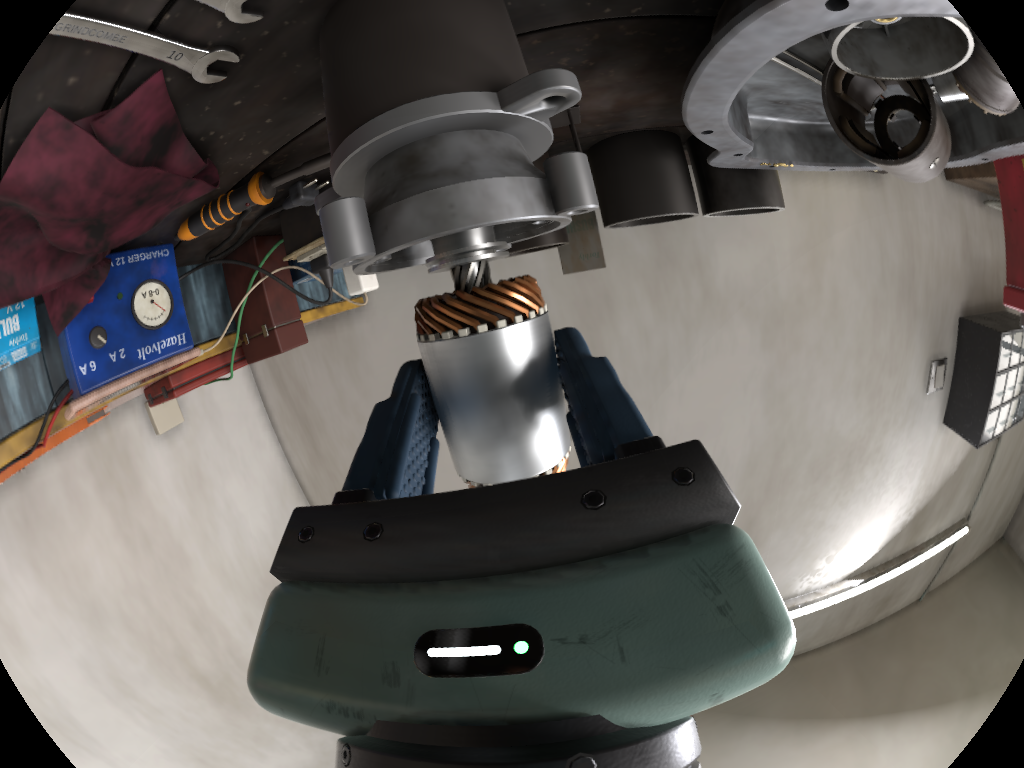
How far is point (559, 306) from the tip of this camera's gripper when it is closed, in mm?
454

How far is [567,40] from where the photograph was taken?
12.9 centimetres

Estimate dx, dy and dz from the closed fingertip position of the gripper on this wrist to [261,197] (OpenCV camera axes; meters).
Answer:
(-0.178, -0.133, 0.034)

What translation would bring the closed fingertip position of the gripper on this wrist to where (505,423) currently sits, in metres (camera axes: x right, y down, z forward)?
(0.006, 0.020, -0.025)

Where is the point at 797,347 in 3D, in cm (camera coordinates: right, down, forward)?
(53.5, -6.8, 50.2)

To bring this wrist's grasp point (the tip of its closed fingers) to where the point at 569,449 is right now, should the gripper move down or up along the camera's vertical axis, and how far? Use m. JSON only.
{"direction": "down", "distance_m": 0.035}

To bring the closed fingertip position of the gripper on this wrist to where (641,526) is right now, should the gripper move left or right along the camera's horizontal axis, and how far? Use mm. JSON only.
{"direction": "right", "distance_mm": 30}

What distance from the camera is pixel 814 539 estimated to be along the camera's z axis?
62.2cm

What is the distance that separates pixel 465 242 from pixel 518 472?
9.1cm

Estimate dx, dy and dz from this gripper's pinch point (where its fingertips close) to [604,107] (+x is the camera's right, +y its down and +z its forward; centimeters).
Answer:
(8.8, -23.4, 7.7)

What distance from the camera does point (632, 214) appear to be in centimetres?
33.3

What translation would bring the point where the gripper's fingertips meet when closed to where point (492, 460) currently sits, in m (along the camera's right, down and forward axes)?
(0.000, 0.035, -0.020)

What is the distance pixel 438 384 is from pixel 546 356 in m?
0.04

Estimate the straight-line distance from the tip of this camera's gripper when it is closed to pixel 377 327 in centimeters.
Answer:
58.7

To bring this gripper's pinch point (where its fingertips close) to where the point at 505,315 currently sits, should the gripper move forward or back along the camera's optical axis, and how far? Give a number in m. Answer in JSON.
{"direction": "back", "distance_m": 0.033}

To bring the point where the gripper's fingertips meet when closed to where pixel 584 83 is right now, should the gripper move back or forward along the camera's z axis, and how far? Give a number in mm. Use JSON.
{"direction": "forward", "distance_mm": 32}

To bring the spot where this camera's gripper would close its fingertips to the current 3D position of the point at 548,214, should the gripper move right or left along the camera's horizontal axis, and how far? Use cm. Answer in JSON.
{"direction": "right", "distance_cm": 2.0}

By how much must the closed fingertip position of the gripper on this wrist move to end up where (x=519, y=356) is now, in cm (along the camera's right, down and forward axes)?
(1.1, -0.4, -2.9)

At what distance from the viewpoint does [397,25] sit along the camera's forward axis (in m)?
0.07

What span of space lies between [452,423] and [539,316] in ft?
0.17
